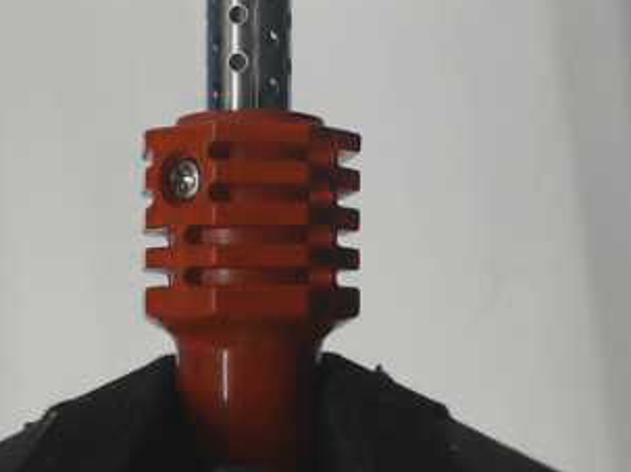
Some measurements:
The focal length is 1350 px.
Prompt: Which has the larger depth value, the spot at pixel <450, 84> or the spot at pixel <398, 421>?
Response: The spot at pixel <450, 84> is the more distant one.

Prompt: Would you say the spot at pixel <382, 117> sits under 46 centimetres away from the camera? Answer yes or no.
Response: Yes

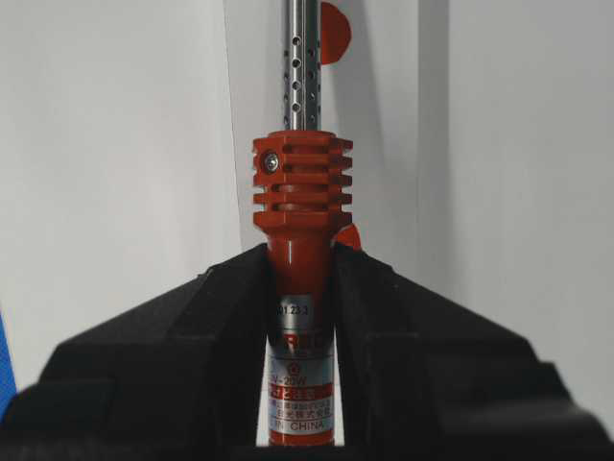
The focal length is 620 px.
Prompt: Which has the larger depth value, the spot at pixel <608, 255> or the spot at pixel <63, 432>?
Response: The spot at pixel <608, 255> is the more distant one.

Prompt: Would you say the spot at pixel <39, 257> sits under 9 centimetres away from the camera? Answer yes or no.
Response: No

